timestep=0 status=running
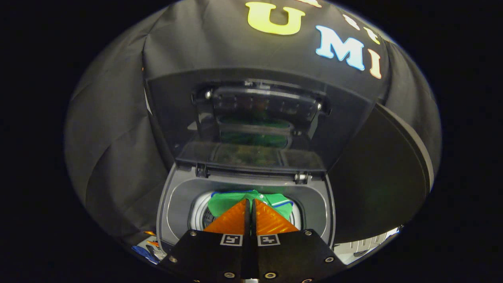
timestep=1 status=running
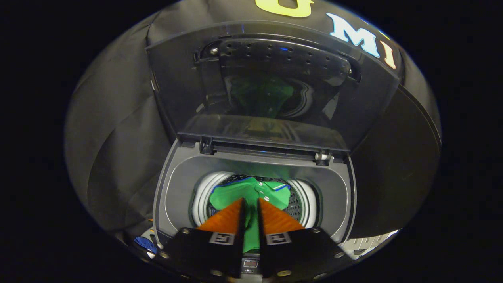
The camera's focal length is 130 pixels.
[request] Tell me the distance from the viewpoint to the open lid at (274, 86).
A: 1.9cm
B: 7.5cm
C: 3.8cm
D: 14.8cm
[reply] D
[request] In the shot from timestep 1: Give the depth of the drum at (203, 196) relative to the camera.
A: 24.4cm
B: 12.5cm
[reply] A
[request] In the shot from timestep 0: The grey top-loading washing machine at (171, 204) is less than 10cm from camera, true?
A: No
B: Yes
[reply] A
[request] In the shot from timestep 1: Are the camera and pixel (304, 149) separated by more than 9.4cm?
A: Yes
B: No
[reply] A
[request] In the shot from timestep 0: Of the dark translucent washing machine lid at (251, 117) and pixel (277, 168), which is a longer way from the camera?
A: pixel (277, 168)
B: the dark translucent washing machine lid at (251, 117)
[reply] A
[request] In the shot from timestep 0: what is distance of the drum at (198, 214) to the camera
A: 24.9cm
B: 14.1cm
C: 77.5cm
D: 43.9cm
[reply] A
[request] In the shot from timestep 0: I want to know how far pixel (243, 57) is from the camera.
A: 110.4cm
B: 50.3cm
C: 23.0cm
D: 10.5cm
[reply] B
